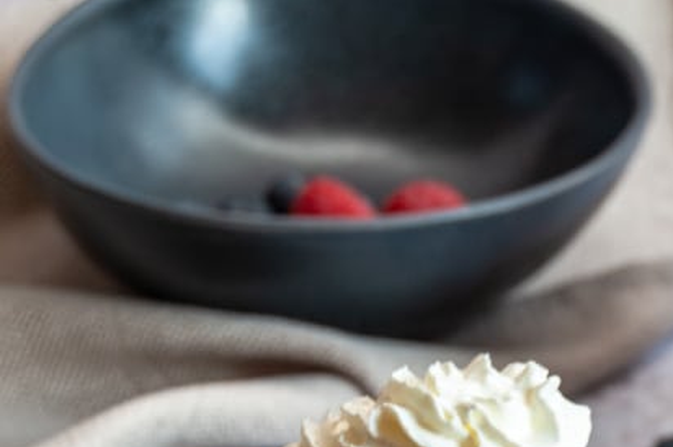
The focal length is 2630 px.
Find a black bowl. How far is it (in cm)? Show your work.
Pixel: (327, 105)
Opposite edges: (13, 124), (641, 129)
Size in the image = sqrt((641 - 13)^2 + (129 - 124)^2) = 628 px
True size: about 15.1 cm
Distance from the camera = focal length * true size / size in the image = 2630 * 15.1 / 628 = 63.2 cm
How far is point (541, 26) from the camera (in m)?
0.642
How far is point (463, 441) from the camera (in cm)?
40.5
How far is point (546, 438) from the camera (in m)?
0.415
